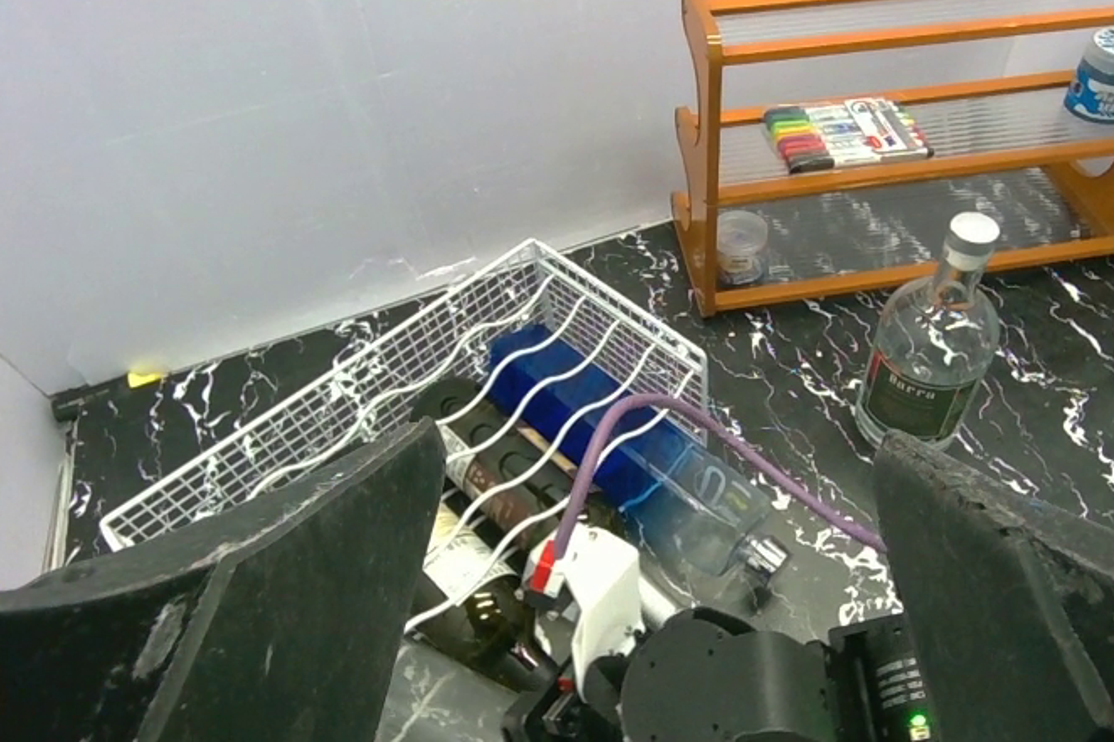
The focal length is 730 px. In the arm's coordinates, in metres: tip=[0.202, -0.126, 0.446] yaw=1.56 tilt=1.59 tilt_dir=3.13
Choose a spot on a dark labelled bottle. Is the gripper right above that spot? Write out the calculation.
Dark labelled bottle: pixel (482, 631)
Where the gripper would land: (662, 685)
Gap right in the picture ≈ -0.126 m
Gap up in the picture ≈ 0.094 m
Picture right, in the arm's axes = (cos(yaw), sin(yaw)) = (cos(1.56), sin(1.56)) = (0.011, 1.000)
Picture up, in the arm's axes = (-sin(yaw), cos(yaw)) = (-1.000, 0.011)
Move = gap right · picture right + gap up · picture up = -0.126 · (0.011, 1.000) + 0.094 · (-1.000, 0.011) = (-0.095, -0.125) m
Target = tip + move = (0.202, -0.126) + (-0.095, -0.125) = (0.107, -0.251) m
Distance to move = √((-0.095)² + (-0.125)²) = 0.157 m
Lined up (within 0.02 m)? 0.157 ≥ 0.02, so no
